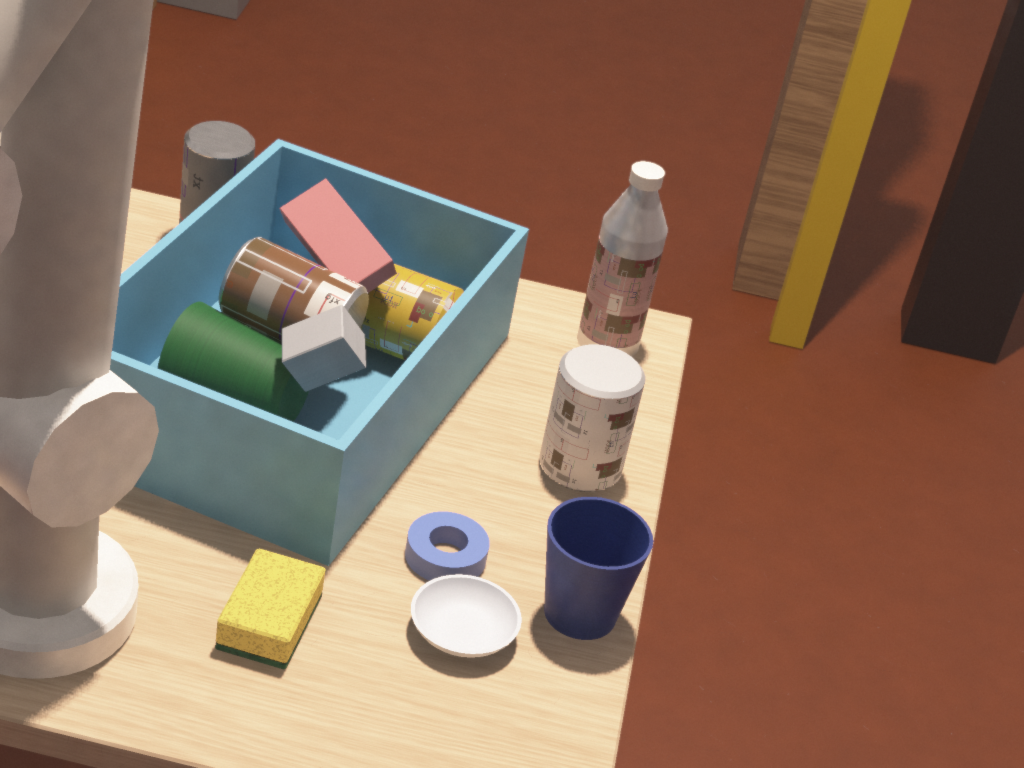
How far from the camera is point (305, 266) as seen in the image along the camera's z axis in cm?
158.7

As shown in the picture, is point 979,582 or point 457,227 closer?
point 457,227

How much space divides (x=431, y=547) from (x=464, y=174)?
2.091 metres

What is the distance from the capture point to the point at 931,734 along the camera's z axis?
2544 millimetres

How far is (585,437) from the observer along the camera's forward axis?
157.8 centimetres

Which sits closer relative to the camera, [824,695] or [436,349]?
[436,349]

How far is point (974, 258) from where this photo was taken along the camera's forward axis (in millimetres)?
3180

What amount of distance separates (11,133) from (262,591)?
0.428 m

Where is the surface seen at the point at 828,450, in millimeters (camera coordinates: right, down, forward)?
(511, 107, 3018)

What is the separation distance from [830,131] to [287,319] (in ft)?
5.365

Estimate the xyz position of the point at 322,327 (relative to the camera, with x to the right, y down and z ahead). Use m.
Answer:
(-0.155, -0.046, 1.526)

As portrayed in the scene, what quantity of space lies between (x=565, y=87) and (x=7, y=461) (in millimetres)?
2751

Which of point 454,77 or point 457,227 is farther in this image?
point 454,77

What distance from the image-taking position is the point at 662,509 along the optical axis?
283.3 centimetres

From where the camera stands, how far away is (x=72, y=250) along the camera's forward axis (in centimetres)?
117.6

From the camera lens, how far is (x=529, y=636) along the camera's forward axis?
4.812 feet

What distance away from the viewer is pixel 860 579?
9.112 feet
